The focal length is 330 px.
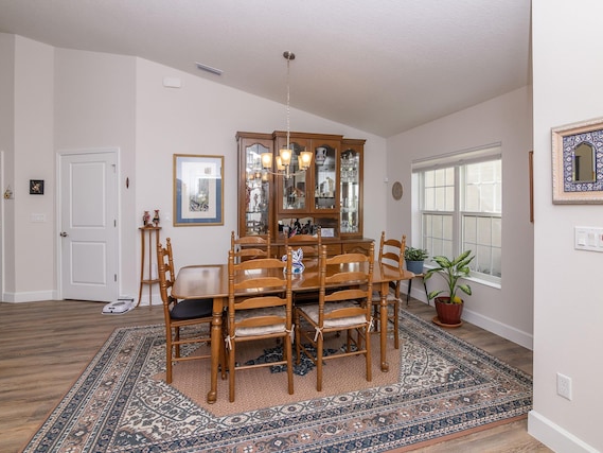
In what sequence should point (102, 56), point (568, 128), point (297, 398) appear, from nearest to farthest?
1. point (568, 128)
2. point (297, 398)
3. point (102, 56)

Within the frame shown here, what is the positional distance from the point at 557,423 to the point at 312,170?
355 centimetres

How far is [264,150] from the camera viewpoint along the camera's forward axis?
4.57 metres

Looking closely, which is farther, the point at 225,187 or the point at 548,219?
the point at 225,187

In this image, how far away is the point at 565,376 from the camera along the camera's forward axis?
1.81 meters

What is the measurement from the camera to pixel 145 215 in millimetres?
4476

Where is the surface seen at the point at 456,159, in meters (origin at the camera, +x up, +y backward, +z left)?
(0.81, -4.08, -1.88)

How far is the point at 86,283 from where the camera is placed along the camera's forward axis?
15.4 feet

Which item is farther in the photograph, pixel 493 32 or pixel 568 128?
pixel 493 32

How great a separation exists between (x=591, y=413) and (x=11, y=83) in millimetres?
6714

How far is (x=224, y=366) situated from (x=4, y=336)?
2.58m

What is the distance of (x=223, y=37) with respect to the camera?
136 inches

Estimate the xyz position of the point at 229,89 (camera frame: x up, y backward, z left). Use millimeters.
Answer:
(1974, -4801, 1043)

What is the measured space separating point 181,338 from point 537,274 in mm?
3107

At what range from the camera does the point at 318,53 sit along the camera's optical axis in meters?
3.27

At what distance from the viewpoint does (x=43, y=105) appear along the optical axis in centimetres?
458

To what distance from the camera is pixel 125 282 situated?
15.1 ft

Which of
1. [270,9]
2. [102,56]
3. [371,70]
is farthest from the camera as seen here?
[102,56]

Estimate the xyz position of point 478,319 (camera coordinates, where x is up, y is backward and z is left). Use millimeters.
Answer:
(-1030, -3705, -1953)

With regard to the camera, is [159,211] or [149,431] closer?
[149,431]

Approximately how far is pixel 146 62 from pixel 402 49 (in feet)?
11.3

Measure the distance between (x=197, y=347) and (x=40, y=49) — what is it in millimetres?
4609

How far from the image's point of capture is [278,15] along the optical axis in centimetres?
285
